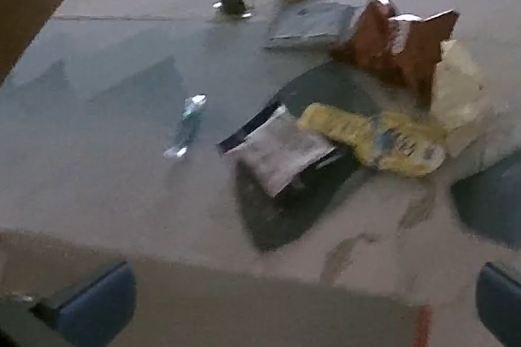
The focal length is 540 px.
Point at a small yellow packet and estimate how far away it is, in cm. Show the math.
Position in the image: (390, 141)
Endpoints: (299, 118), (445, 155)
Span in pixels = √((445 - 299)² + (155 - 118)²) = 151 px
Actual span ≈ 12.2 cm
Distance from the camera = focal length × actual span / span in pixels = 540 × 12.2 / 151 = 43.6 cm
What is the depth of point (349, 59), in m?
0.481
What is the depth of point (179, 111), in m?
0.482
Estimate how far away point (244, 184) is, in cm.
43.0
